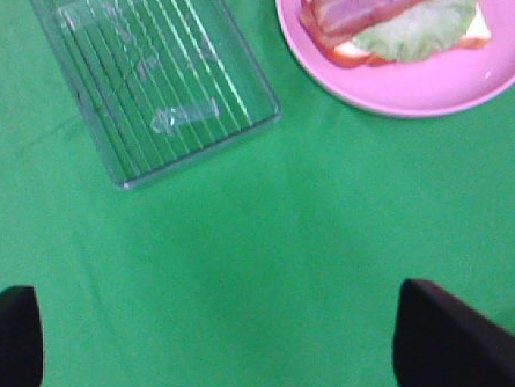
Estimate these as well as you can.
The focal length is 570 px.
The camera sees the plate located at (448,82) at a depth of 45.7 cm.
The distance separating the white bread slice from the fingertips is 36.3 cm.
The vertical component of the bacon's offset from the gripper axis, in the wrist image, is 3.9 cm up.
Looking down the gripper's axis, the fingertips are behind the bacon by 35.6 cm.
